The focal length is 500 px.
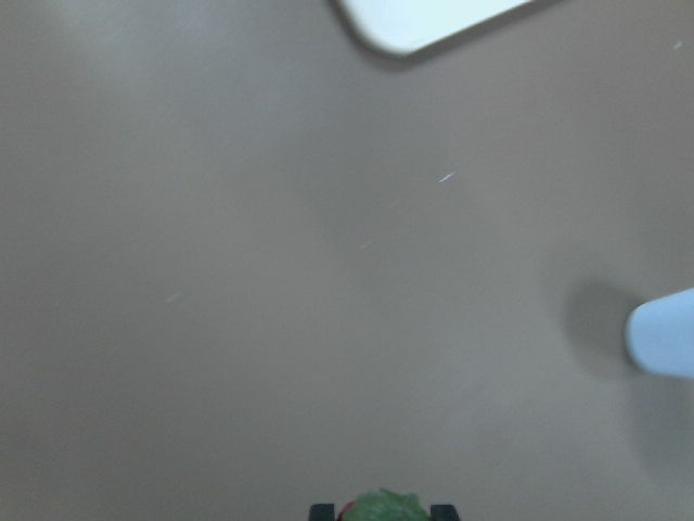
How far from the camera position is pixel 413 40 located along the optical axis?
14.68 inches

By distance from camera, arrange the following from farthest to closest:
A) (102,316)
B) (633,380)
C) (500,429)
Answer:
(633,380) > (500,429) > (102,316)

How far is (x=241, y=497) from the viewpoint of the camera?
0.899 feet

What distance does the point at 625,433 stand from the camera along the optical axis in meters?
0.370

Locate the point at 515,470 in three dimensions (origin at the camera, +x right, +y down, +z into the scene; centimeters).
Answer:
(11.1, 13.7, 33.4)

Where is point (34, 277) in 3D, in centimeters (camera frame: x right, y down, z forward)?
(-16.2, 0.7, 26.0)

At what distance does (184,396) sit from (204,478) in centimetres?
4.4

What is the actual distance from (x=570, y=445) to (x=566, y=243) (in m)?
0.147

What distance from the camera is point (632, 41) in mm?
458

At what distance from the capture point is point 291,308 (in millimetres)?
303

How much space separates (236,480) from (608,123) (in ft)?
1.308

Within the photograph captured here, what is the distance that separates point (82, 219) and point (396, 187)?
0.193 metres

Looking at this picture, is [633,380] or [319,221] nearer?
[319,221]

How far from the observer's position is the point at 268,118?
1.056 feet

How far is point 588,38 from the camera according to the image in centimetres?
43.9

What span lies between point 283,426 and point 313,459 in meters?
0.027

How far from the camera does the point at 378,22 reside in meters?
0.365

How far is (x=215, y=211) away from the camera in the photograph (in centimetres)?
29.9

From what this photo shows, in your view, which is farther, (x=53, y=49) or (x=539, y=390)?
(x=539, y=390)

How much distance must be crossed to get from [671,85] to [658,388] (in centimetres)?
28.0

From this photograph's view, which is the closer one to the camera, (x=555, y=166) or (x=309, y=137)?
(x=309, y=137)

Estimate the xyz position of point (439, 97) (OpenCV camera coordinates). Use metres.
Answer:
(0.068, -0.122, 0.372)

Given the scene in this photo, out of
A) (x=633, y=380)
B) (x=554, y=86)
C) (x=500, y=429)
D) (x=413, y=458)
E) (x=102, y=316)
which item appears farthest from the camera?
(x=554, y=86)
